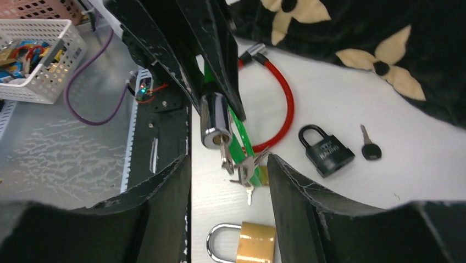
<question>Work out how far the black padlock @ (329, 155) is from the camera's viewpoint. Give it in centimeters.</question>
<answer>About 35.4cm</answer>
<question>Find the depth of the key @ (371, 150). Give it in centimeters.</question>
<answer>About 36.5cm</answer>
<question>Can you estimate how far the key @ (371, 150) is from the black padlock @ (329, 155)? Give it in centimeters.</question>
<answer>About 7.1cm</answer>
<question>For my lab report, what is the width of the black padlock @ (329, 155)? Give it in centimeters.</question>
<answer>About 5.3cm</answer>
